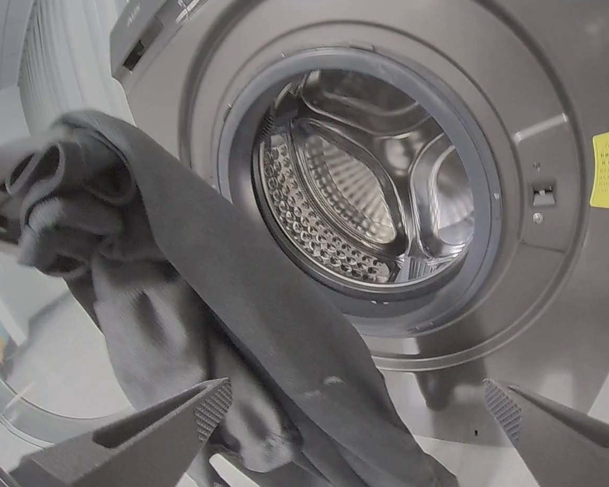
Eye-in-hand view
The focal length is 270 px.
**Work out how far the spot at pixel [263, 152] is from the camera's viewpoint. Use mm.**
380 millimeters

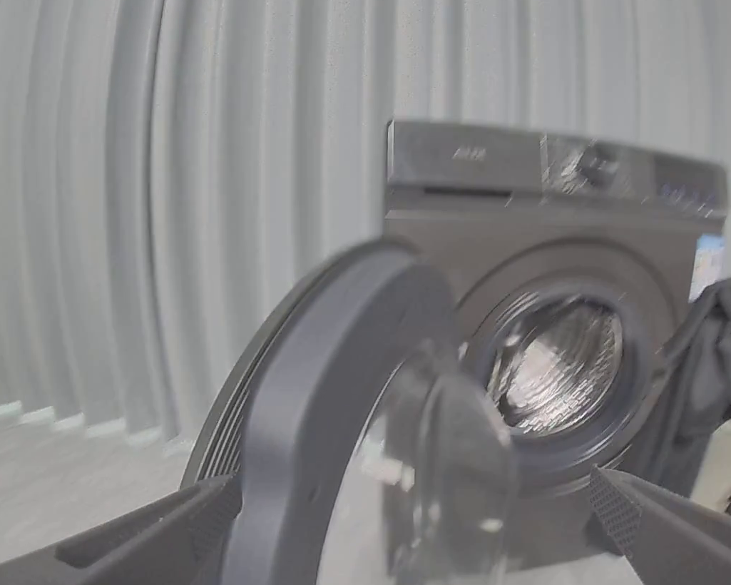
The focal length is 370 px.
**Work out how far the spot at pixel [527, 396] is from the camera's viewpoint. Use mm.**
846 millimeters

